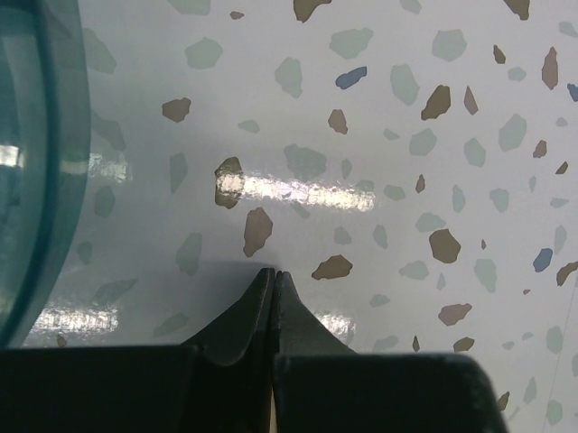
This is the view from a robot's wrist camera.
[request] Next, the distance between pixel (153, 159) and pixel (437, 277). Answer in centimetres. Just the number.
[reply] 15
[request] Less than 30 centimeters between the lens and pixel (437, 277)? Return a boolean.
[reply] True
[request] Estimate the extra distance from the camera to pixel (564, 237) compared with pixel (169, 244). Answer in centimetres. Just the number.
[reply] 7
[request] Say the depth of pixel (163, 169). Answer in centimetres. Just the number.
[reply] 14
[request] Compare the depth of pixel (470, 241) and pixel (162, 88). Which is farther?
[reply] pixel (470, 241)
